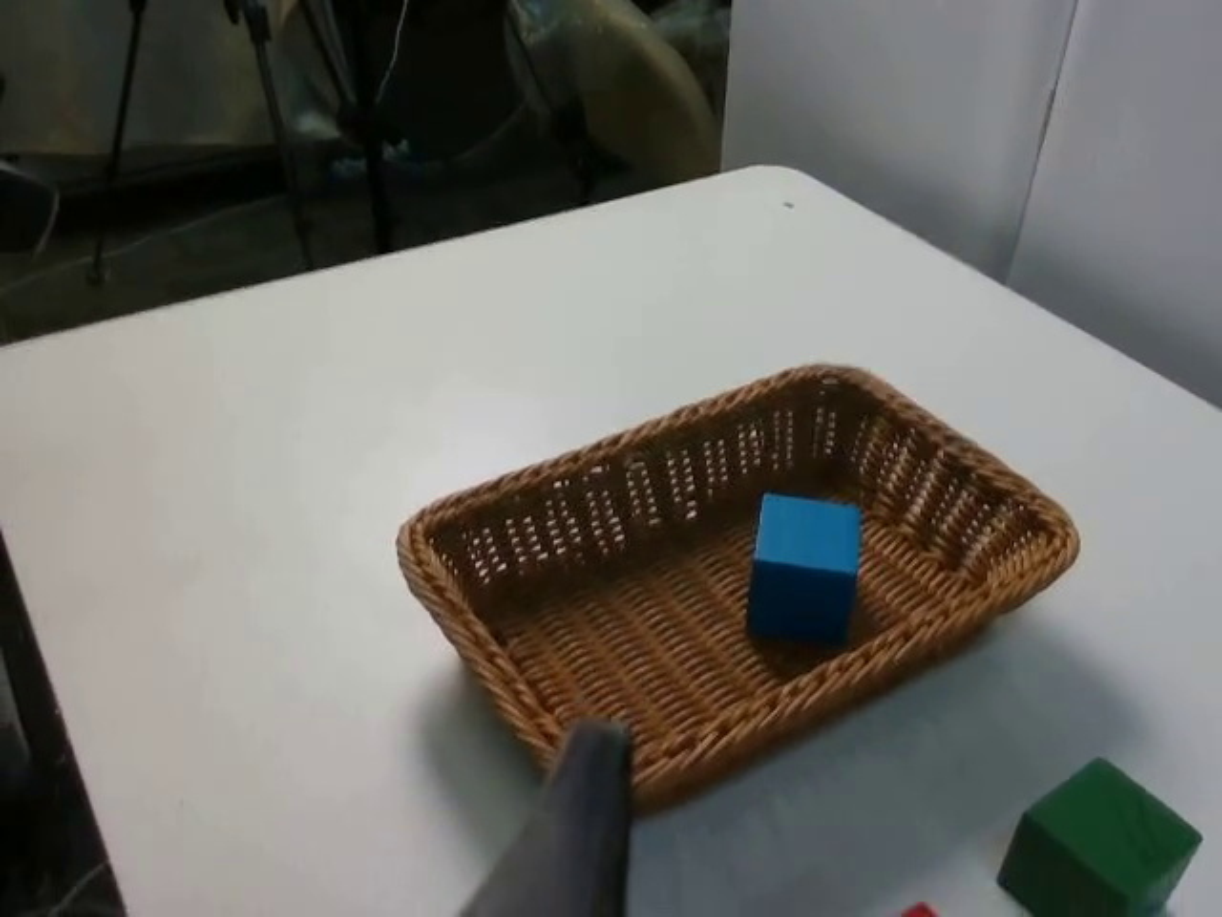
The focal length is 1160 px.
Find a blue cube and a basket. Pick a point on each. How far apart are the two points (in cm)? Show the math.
Blue cube: at (802, 564), depth ≈ 54.8 cm
Basket: at (436, 574), depth ≈ 53.5 cm
Gap in the image plane ≈ 17.1 cm
Depth gap = 54.8 - 53.5 = 1.3 cm
Straight-line distance = sqrt(gap in the image plane^2 + depth gap^2) = sqrt(17.1^2 + 1.3^2) = 17.1 cm
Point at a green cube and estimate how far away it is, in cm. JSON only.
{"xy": [1102, 841], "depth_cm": 45.1}
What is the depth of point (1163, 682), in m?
0.582
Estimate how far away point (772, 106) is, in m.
1.137
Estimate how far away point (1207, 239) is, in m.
0.792
